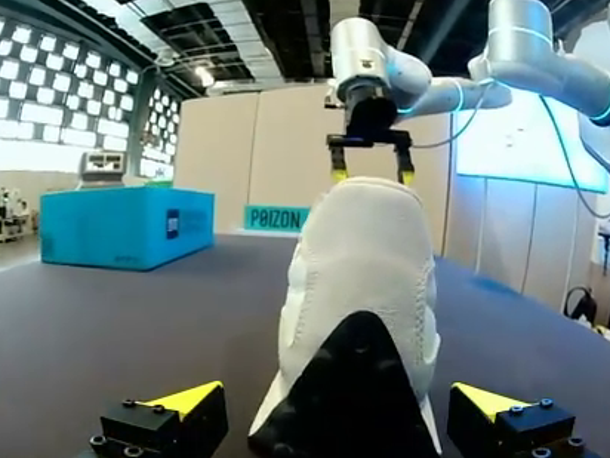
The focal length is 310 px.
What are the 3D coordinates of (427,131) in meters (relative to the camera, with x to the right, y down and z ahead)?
(0.908, -0.773, 2.192)

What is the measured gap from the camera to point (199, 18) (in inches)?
173.22

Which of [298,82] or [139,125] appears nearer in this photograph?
[139,125]

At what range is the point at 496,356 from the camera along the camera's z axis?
0.728 ft

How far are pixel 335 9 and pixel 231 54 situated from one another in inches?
100.52

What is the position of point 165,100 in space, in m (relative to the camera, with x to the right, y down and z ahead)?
(-3.167, -2.946, 6.127)

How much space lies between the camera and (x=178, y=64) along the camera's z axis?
221.84 inches

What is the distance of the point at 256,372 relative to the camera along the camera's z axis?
0.199 meters

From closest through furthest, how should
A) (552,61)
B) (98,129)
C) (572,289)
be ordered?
(552,61) → (572,289) → (98,129)

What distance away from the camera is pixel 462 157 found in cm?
192.1

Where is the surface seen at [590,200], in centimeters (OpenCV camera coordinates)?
(262.9, -38.1, 202.3)

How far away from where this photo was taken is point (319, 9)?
13.706 ft

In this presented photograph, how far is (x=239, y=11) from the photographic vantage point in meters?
3.821

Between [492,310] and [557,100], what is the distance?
0.432 m

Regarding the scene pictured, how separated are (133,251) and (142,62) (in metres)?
7.146

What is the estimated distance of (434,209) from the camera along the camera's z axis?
216.0 cm

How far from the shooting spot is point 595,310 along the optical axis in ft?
5.562

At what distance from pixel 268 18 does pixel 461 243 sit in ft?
15.541

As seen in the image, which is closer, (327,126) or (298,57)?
(327,126)

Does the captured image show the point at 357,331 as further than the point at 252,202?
No

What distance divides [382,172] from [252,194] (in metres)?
1.065

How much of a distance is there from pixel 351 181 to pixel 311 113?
249.6cm

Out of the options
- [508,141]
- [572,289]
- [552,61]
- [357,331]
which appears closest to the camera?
[357,331]
